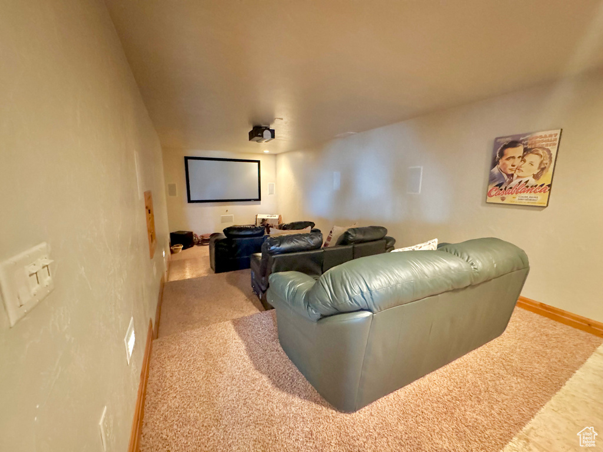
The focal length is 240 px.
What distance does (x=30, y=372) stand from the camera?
0.46m

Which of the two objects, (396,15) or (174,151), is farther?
(174,151)

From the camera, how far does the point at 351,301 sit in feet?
3.73

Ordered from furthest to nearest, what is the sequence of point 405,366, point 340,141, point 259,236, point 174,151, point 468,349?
point 174,151, point 340,141, point 259,236, point 468,349, point 405,366

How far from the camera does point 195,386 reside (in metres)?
1.53

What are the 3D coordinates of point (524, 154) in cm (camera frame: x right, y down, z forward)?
(227, -73, 241)

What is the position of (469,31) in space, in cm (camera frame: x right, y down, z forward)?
(106, -123, 149)

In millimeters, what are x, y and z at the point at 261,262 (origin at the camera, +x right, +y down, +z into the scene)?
(-420, 383, 2498)

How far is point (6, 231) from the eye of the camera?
0.42 m

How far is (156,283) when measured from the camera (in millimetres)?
2535

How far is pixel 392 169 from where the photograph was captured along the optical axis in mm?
3766

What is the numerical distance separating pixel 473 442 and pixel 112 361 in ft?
5.84

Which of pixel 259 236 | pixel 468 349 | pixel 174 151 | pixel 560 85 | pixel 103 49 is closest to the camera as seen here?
pixel 103 49

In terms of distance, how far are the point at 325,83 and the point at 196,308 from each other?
8.93 feet

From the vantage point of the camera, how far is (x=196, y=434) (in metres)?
1.24

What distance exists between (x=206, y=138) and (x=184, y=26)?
356cm

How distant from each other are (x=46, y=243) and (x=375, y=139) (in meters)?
4.23

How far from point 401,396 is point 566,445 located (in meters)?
0.81

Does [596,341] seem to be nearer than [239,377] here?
No

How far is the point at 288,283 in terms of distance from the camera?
157cm

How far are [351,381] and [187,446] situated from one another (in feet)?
2.91

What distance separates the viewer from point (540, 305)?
2451 millimetres

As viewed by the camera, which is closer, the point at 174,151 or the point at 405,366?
the point at 405,366
